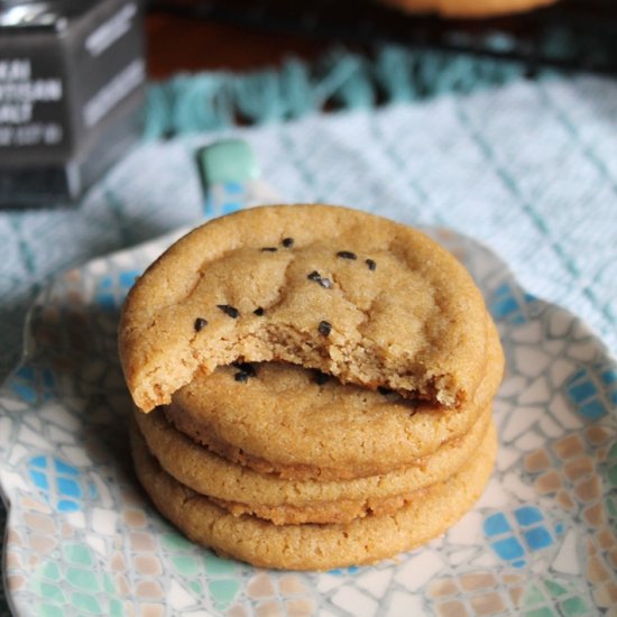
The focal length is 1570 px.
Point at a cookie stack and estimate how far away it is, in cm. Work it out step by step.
Pixel: (311, 387)
Endpoints: (122, 323), (493, 448)
Apparent size = √((493 - 122)² + (448 - 323)²) = 391 px
True size ≈ 8.0 cm
Distance from the camera = focal length · true size / apparent size = 1570 · 8.0 / 391 = 32.1 cm
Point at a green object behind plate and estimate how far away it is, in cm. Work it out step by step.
Pixel: (227, 163)
Endpoints: (198, 164), (256, 162)
Apparent size = √((256 - 198)² + (164 - 162)²) = 58 px
True size ≈ 1.5 cm
Distance from the camera = focal length · true size / apparent size = 1570 · 1.5 / 58 = 40.6 cm
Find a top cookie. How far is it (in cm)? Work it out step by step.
Pixel: (307, 306)
Endpoints: (126, 303), (482, 310)
Apparent size = √((482 - 126)² + (310 - 303)²) = 356 px
True size ≈ 7.4 cm
Distance from the camera = focal length · true size / apparent size = 1570 · 7.4 / 356 = 32.6 cm
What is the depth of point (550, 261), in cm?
43.4
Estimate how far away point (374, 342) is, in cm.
31.7
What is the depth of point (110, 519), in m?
0.331
